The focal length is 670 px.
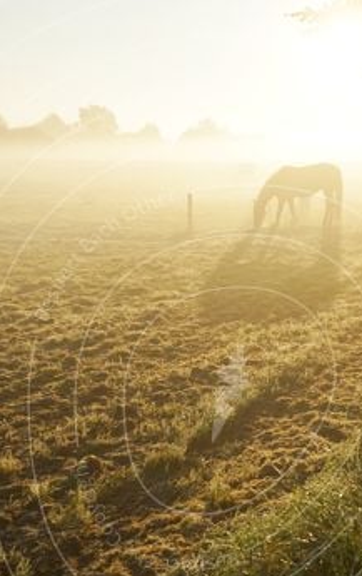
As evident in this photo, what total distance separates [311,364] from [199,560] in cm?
560

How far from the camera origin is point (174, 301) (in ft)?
50.3

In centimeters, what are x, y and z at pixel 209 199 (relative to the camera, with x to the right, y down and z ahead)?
(187, -525, 4424)

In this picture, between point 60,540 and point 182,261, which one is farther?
point 182,261

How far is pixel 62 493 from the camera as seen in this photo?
6752 mm

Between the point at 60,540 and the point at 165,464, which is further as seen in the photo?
the point at 165,464

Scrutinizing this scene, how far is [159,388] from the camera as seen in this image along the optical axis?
9.89 meters

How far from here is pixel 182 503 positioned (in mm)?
6366

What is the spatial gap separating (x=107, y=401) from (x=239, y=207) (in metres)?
27.9

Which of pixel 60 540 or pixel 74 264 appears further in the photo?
pixel 74 264

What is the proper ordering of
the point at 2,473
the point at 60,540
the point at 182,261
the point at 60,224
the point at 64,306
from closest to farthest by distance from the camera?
the point at 60,540 < the point at 2,473 < the point at 64,306 < the point at 182,261 < the point at 60,224

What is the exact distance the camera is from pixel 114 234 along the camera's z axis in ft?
85.9

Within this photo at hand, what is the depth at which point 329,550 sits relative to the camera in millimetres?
4428

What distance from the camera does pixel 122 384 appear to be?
1001cm

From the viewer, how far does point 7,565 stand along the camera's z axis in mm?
5384

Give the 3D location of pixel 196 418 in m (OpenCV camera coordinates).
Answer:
(0.19, 1.68, 8.53)

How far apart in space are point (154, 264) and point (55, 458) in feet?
40.6

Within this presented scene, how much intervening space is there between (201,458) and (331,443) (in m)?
1.50

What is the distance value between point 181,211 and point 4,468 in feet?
95.4

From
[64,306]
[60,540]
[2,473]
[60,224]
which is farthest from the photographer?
[60,224]

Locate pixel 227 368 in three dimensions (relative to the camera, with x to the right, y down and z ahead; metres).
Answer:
(0.74, 1.28, 10.54)

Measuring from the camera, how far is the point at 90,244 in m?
24.0

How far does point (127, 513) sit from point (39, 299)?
1013 cm
